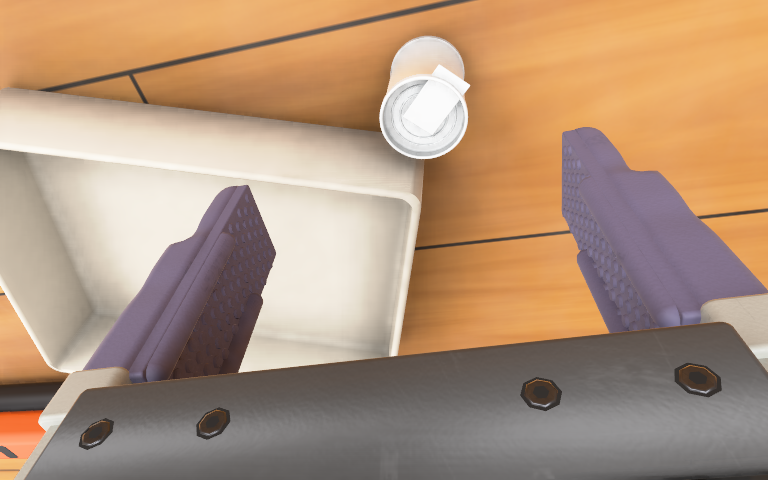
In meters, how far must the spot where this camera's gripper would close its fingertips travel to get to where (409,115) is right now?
0.05

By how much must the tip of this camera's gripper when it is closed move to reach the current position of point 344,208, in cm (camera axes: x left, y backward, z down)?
(2.9, -11.6, -0.4)

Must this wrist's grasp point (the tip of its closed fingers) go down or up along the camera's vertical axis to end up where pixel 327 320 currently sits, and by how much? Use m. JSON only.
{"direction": "down", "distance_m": 0.068}

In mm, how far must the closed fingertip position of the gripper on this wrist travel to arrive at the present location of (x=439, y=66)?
54

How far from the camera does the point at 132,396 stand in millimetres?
73

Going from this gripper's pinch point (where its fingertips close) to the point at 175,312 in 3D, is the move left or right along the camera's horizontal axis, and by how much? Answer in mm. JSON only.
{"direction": "left", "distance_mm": 52}

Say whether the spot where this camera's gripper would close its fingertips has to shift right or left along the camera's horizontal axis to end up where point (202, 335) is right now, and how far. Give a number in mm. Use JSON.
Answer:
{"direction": "left", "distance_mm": 49}

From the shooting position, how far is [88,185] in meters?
0.28

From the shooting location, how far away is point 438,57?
193 millimetres

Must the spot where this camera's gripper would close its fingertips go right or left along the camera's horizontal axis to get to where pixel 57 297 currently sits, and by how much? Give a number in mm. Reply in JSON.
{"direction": "left", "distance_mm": 213}

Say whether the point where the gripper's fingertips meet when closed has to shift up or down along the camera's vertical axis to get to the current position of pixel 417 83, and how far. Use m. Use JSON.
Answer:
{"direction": "up", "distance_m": 0.045}

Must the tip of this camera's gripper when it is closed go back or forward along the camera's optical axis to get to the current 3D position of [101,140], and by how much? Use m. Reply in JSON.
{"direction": "forward", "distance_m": 0.058}

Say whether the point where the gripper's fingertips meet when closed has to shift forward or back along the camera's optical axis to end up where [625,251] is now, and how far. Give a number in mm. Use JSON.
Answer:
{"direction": "back", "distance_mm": 60}

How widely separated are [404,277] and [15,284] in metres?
0.22

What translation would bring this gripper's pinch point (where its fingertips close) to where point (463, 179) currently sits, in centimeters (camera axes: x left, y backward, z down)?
(-3.5, -10.2, -1.9)

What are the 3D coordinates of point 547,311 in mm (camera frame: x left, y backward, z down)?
(-105, -310, 46)

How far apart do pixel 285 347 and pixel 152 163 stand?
0.571 feet

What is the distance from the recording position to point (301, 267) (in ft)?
0.99

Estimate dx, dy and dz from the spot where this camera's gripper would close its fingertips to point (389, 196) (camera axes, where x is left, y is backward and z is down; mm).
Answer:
(5, -48, -5)

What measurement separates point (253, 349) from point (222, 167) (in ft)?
0.56
